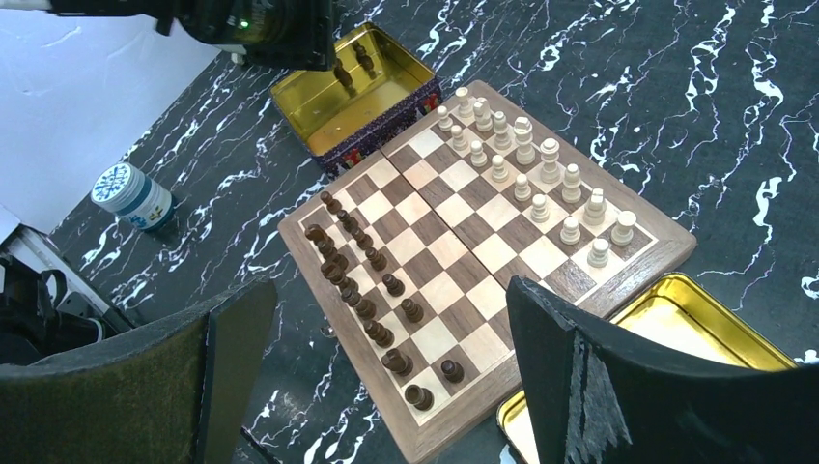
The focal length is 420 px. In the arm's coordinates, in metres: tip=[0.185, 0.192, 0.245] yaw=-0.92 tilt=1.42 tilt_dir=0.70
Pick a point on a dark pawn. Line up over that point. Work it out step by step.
Dark pawn: pixel (396, 362)
Spot straight below the gripper: (484, 392)
Error right in the picture ≈ -0.061 m
Error up in the picture ≈ 0.022 m
Picture right, in the arm's axes = (cos(yaw), sin(yaw)) = (cos(-0.92), sin(-0.92)) = (0.606, -0.796)
Picture up, in the arm's axes = (-sin(yaw), cos(yaw)) = (0.796, 0.606)
Move = error right · picture right + error up · picture up = -0.061 · (0.606, -0.796) + 0.022 · (0.796, 0.606) = (-0.019, 0.062) m
Target = tip + move = (0.185, 0.192) + (-0.019, 0.062) = (0.166, 0.254) m
Distance to move = √((-0.019)² + 0.062²) = 0.065 m
Lined up before the move (within 0.02 m)? 0.065 ≥ 0.02, so no
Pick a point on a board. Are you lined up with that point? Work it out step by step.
Board: pixel (459, 237)
Spot straight below the gripper: (484, 392)
Error right in the picture ≈ -0.009 m
Error up in the picture ≈ 0.139 m
Picture right, in the arm's axes = (cos(yaw), sin(yaw)) = (cos(-0.92), sin(-0.92)) = (0.606, -0.796)
Picture up, in the arm's axes = (-sin(yaw), cos(yaw)) = (0.796, 0.606)
Move = error right · picture right + error up · picture up = -0.009 · (0.606, -0.796) + 0.139 · (0.796, 0.606) = (0.105, 0.091) m
Target = tip + move = (0.185, 0.192) + (0.105, 0.091) = (0.290, 0.283) m
Distance to move = √(0.105² + 0.091²) = 0.139 m
Lined up (within 0.02 m)? 0.139 ≥ 0.02, so no
